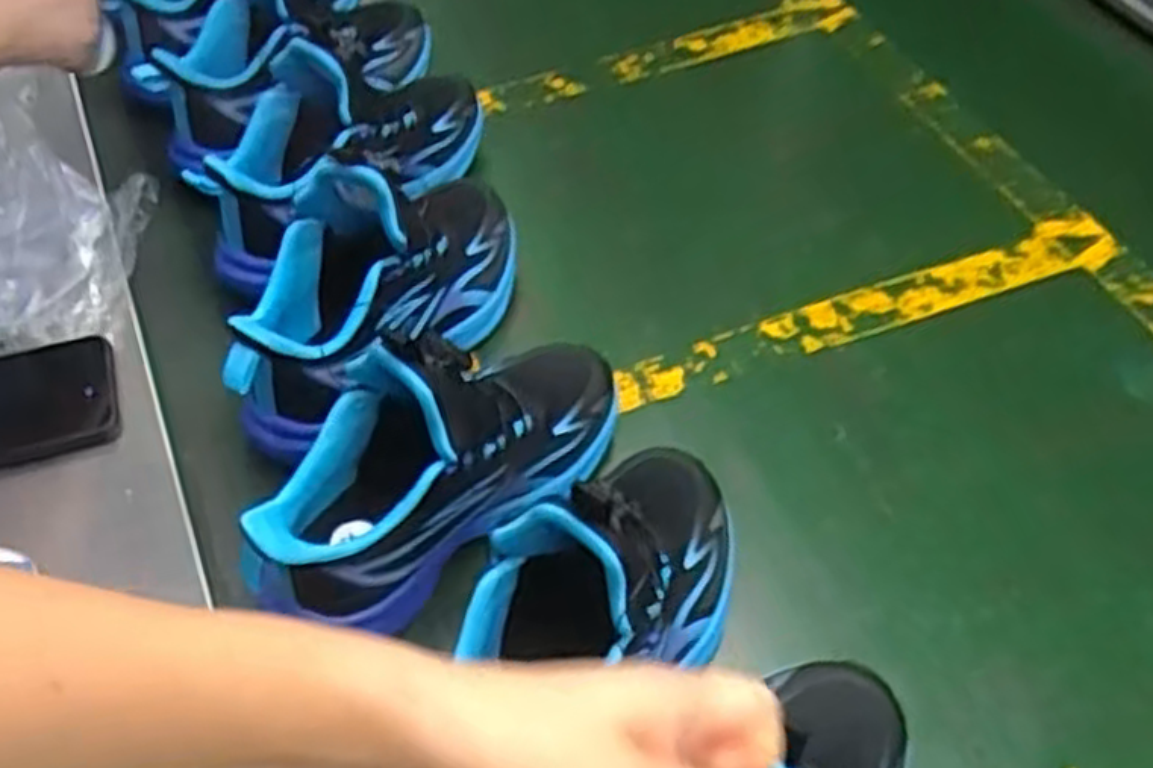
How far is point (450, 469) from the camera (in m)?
0.487
